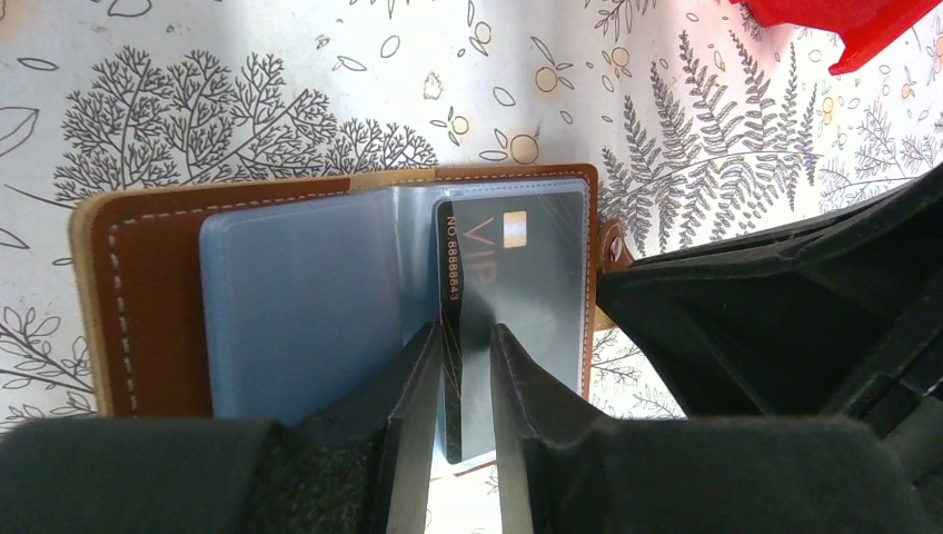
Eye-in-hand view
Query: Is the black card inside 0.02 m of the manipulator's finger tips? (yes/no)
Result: No
